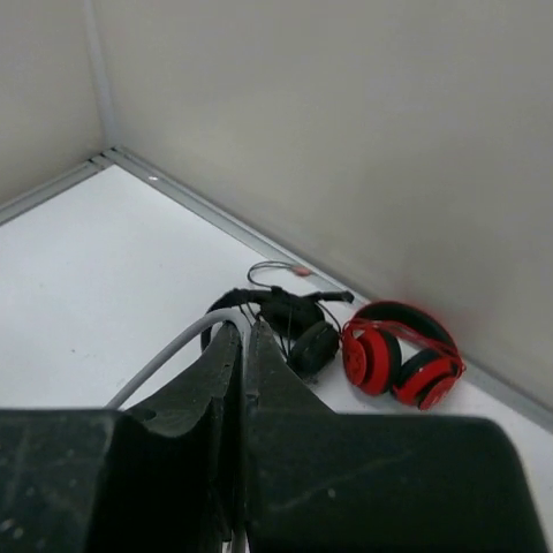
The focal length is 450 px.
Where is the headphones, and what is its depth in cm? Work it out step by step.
Position in the image: (419, 383)
Edges: (342, 336), (463, 371)
Size in pixels = sqrt((463 - 342)^2 + (371 - 336)^2) = 126 px
Actual size ≈ 16.6 cm
Depth = focal length * actual size / size in pixels = 450 * 16.6 / 126 = 59.3 cm
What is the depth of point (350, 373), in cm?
60.6
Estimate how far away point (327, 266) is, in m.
0.777
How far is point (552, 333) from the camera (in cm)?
57.6
